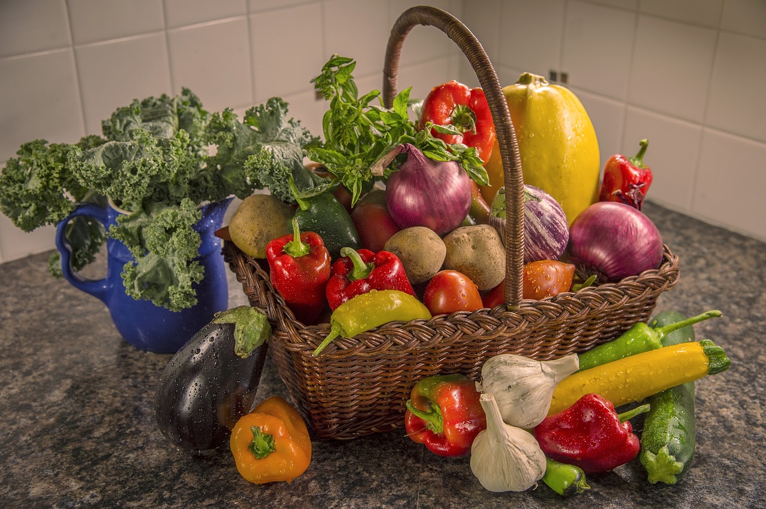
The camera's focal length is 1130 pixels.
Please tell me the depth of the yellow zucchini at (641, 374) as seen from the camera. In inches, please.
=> Its depth is about 42.4 inches.
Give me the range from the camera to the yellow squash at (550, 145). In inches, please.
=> 46.3 inches or so.
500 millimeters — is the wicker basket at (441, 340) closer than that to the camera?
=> nope
